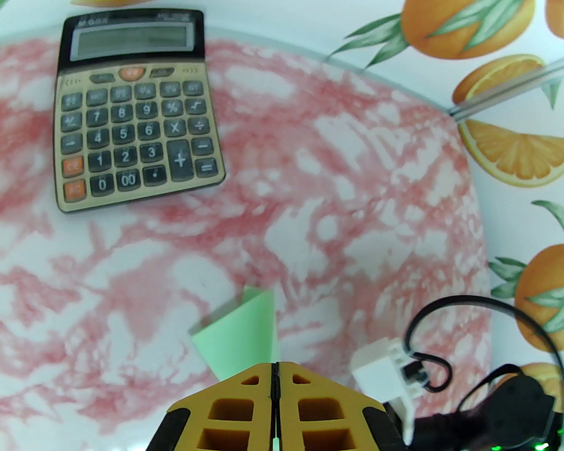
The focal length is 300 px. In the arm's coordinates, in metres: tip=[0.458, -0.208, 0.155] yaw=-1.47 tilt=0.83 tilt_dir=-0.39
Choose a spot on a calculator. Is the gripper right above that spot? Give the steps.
Calculator: at (132, 119)
Where the gripper would land: (173, 325)
Error right in the image ≈ -0.052 m
Error up in the image ≈ 0.156 m
Image right, in the arm's axes = (cos(yaw), sin(yaw)) = (cos(-1.47), sin(-1.47)) = (0.101, -0.995)
Image up, in the arm's axes = (-sin(yaw), cos(yaw)) = (0.995, 0.101)
Move = error right · image right + error up · image up = -0.052 · (0.101, -0.995) + 0.156 · (0.995, 0.101) = (0.150, 0.067) m
New position = tip + move = (0.458, -0.208) + (0.150, 0.067) = (0.608, -0.141) m
Length of the move = √(0.150² + 0.067²) = 0.164 m
Lined up (within 0.02 m)? 0.164 ≥ 0.02, so no
